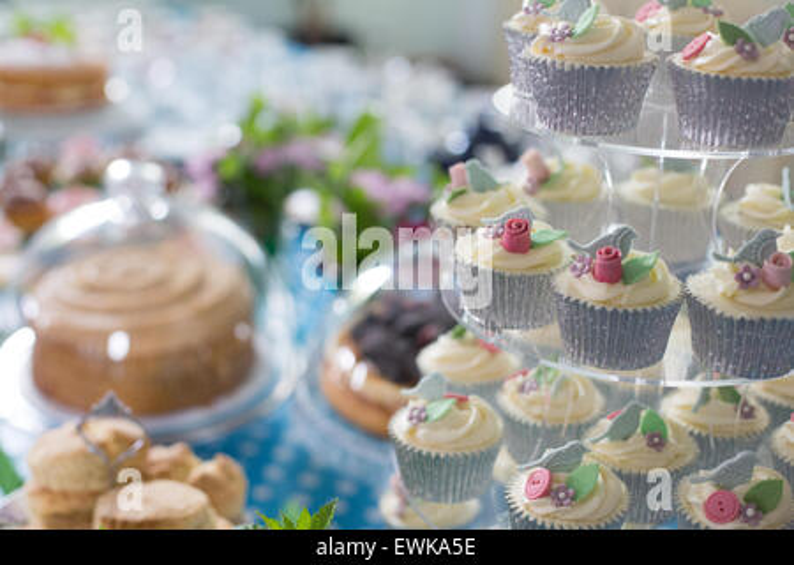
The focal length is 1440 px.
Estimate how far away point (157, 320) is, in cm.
123.4
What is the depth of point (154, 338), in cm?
122.6
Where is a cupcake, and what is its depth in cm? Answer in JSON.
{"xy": [616, 304], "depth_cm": 85.1}
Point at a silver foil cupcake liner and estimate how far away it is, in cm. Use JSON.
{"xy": [588, 96], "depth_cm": 84.9}
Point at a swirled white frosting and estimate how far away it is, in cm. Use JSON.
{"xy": [597, 45], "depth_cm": 85.0}
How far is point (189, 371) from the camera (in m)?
1.238
